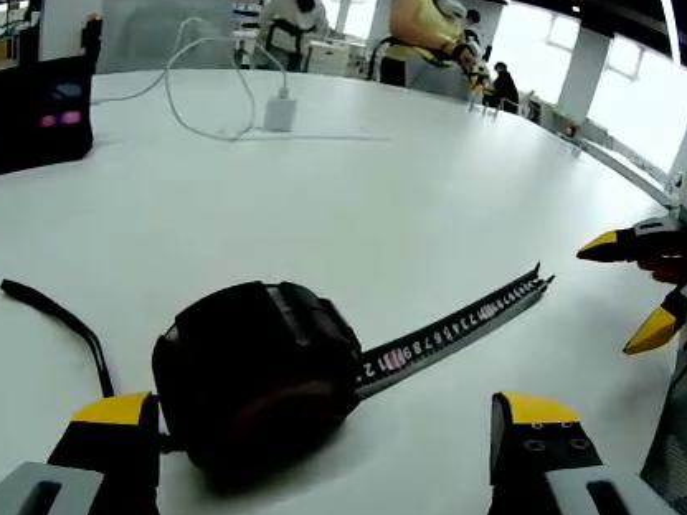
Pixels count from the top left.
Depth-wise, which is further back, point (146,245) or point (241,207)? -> Point (241,207).
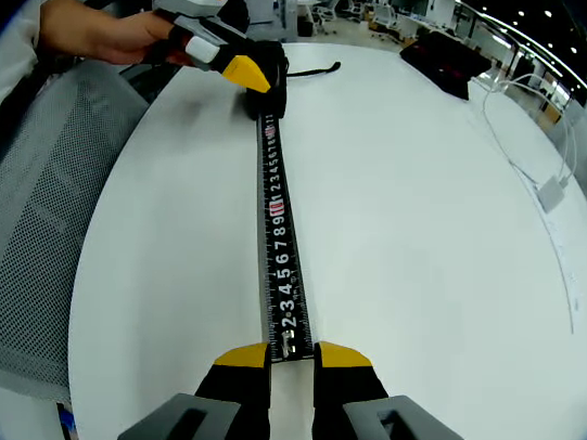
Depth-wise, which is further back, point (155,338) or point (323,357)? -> Point (155,338).
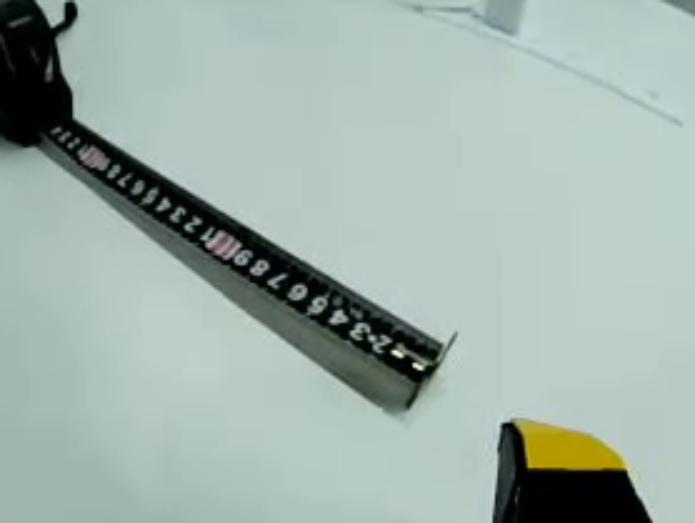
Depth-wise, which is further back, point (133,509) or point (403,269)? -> Point (403,269).
